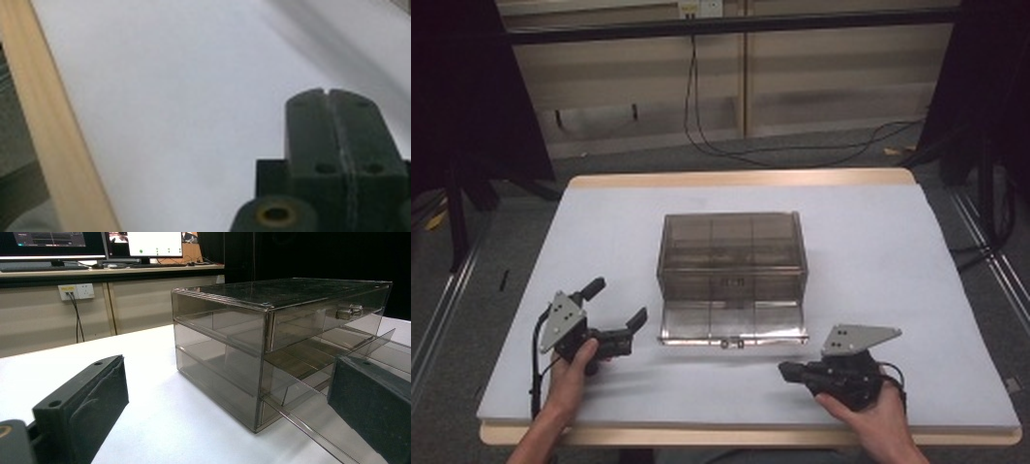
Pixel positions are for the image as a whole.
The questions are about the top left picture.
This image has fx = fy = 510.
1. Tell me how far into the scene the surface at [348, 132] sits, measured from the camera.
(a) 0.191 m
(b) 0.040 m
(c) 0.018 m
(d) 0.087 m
(d) 0.087 m
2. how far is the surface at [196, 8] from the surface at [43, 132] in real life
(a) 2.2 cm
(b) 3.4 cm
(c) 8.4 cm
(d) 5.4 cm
(c) 8.4 cm
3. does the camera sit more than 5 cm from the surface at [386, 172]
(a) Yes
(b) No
(a) Yes
